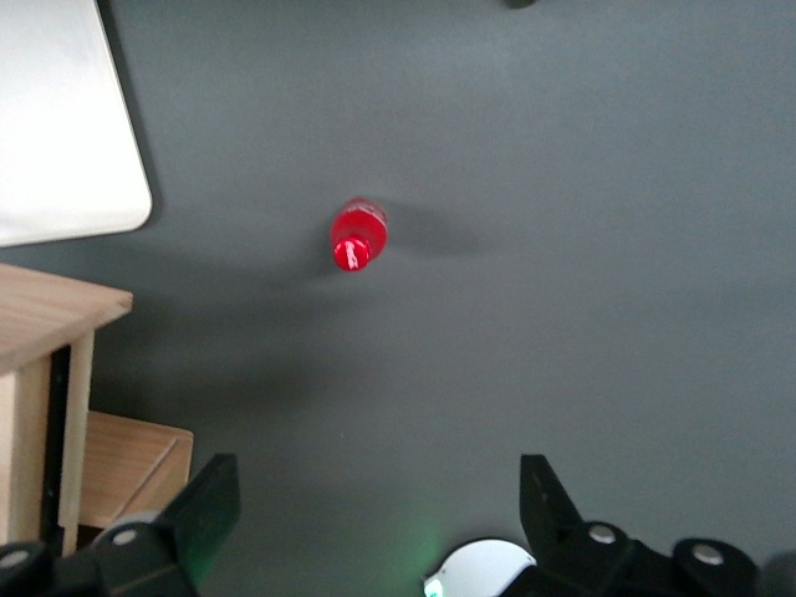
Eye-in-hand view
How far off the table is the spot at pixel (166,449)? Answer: 0.055 m.
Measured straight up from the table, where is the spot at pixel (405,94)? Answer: 0.000 m.
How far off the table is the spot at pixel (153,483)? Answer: 0.108 m.
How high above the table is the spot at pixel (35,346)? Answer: 0.270 m.
